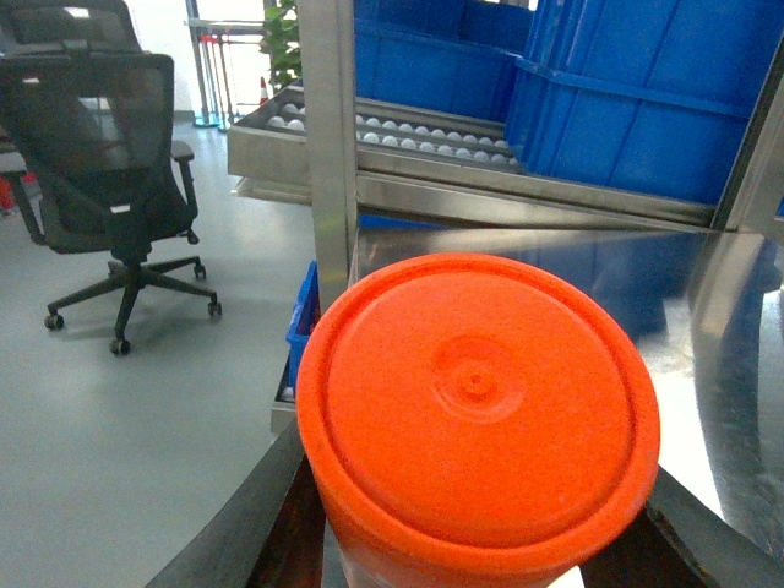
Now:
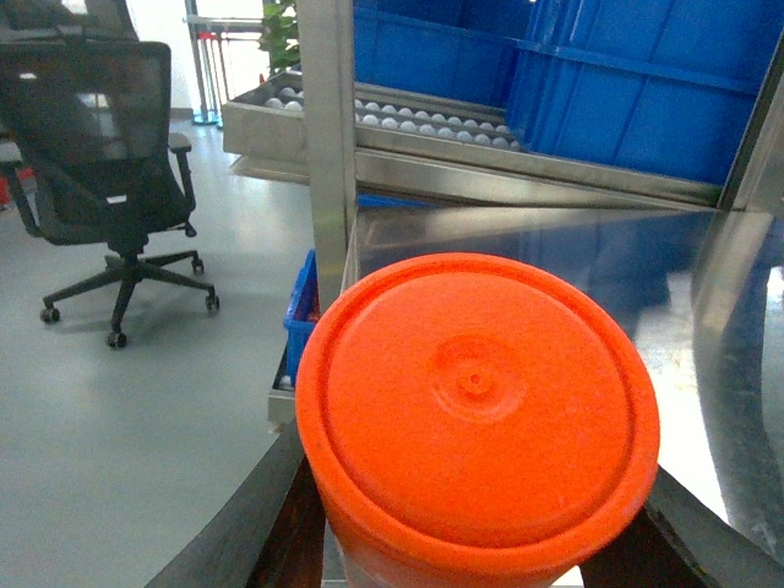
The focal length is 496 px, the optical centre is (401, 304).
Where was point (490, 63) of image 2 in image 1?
[489, 77]
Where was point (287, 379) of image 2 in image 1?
[289, 390]
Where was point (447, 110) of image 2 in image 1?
[447, 125]
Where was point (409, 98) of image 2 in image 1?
[409, 113]
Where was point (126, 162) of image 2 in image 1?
[129, 171]
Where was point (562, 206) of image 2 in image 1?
[559, 227]
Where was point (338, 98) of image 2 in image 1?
[340, 125]
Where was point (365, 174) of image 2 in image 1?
[366, 196]
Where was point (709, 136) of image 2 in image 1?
[703, 158]
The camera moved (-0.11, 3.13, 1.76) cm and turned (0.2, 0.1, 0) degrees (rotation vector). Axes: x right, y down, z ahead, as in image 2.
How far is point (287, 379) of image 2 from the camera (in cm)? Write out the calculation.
In image 1: (289, 390)
Lens distortion: small
With the camera's turn undone = (289, 390) rotated by (-0.2, -0.1, 0) degrees = (288, 392)
Parallax in y = 392 - 379 = 13 px
Pixels from centre = 392 - 304 = 88 px
Depth = (focal length * move down - pixels from centre * move ahead) / parallax = (496 * 3.13 - 88 * 1.76) / 13 = (1552.48 - 154.88) / 13 = 1397.6 / 13 = 107.5 cm
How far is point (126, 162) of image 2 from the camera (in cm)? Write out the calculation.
In image 1: (129, 171)
Lens distortion: small
With the camera's turn undone = (129, 171) rotated by (-0.2, -0.1, 0) degrees = (128, 173)
Parallax in y = 173 - 162 = 11 px
Pixels from centre = 173 - 304 = -131 px
Depth = (focal length * move down - pixels from centre * move ahead) / parallax = (496 * 3.13 - (-131) * 1.76) / 11 = (1552.48 - (-230.56)) / 11 = 1783.04 / 11 = 162.1 cm
